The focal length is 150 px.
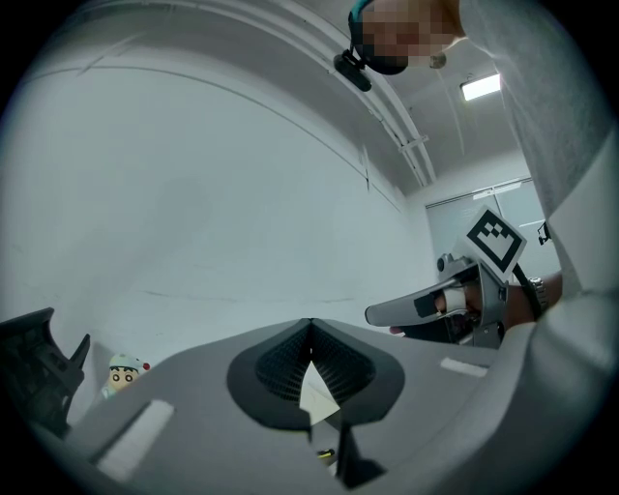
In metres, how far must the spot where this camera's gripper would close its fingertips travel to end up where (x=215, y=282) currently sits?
0.493

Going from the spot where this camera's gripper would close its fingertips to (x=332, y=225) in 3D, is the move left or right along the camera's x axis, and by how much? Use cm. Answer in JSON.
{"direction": "right", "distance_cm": 13.7}

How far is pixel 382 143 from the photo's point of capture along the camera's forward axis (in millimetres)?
1967

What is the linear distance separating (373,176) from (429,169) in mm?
1166

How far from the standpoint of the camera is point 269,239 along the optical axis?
2.024 ft

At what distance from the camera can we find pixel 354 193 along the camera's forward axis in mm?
1105

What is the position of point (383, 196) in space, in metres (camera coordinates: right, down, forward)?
(0.854, -0.573, 1.503)

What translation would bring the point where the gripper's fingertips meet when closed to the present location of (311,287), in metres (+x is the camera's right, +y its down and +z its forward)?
(0.010, 0.149, 0.597)

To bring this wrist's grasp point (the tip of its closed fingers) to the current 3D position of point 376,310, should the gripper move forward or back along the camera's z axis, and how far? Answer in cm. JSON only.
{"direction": "forward", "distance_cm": 3.8}

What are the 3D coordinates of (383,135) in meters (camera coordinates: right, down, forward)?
(1.180, -1.753, 1.815)

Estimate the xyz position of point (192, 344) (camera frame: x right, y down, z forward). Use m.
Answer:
(-0.396, 0.336, 0.367)

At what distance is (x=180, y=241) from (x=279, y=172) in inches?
21.79

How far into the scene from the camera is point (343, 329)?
0.087 metres

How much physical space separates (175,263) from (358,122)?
2.504 meters

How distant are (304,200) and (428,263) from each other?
205.3 centimetres

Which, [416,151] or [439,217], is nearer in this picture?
[416,151]

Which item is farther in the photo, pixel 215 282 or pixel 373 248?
pixel 373 248

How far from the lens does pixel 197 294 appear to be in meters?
0.417

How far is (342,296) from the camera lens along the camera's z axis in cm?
83.1

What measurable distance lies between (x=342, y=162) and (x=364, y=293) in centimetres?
104.6

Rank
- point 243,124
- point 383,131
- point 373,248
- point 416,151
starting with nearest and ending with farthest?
point 243,124
point 373,248
point 416,151
point 383,131

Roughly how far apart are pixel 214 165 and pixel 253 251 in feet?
1.343

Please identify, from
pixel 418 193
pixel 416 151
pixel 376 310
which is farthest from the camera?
pixel 418 193

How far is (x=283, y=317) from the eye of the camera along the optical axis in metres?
0.590

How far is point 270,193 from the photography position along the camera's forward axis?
0.654m

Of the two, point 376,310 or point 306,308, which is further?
point 306,308

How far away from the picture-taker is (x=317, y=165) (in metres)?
0.897
